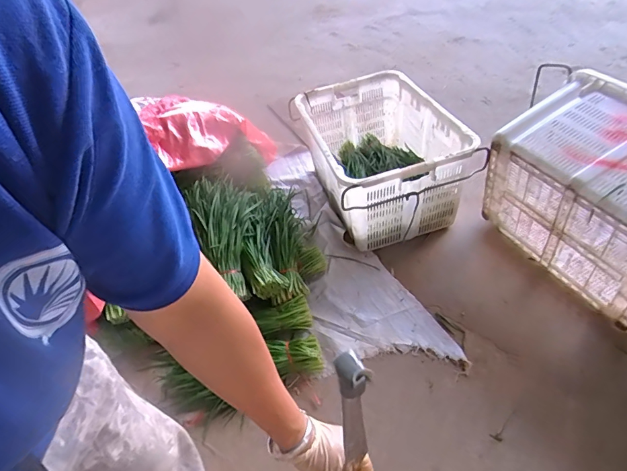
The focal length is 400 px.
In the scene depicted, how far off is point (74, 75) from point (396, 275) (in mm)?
1233

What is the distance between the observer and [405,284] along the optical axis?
1.321 metres

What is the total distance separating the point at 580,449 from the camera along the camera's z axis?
92.0 cm

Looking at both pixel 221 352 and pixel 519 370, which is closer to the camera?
pixel 221 352

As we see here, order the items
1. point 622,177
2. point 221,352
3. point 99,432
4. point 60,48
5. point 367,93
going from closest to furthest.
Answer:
1. point 60,48
2. point 221,352
3. point 99,432
4. point 622,177
5. point 367,93

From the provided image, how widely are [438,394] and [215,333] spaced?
858 millimetres

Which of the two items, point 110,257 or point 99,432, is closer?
point 110,257

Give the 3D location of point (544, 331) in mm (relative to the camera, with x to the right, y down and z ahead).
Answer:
(653, 270, 1131)

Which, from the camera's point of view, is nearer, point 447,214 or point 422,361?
point 422,361

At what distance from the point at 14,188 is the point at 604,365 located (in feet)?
4.262

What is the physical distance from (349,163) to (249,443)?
101.7cm

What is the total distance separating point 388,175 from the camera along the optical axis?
3.819 feet

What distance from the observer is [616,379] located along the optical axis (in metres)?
1.019

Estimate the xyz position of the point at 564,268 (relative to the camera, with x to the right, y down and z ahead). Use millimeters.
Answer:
(759, 100, 1210)

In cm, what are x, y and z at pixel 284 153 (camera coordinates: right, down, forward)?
(-13.2, -37.6, 182.9)

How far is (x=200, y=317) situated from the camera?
14.11 inches

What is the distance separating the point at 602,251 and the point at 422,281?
19.31 inches

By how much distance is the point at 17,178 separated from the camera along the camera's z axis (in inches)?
7.17

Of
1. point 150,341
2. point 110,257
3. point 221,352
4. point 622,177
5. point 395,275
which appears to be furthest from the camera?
point 395,275

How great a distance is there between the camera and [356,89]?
1.600 m

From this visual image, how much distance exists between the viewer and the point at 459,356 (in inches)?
43.45

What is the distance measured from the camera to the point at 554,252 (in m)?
1.217

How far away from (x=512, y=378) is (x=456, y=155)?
0.639m
